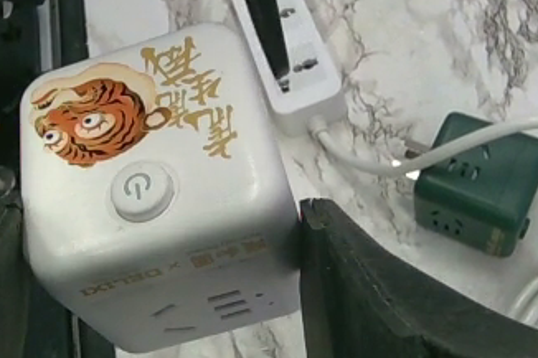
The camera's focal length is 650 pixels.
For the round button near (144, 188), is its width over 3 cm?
No.

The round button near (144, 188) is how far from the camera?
Roughly 13 cm.

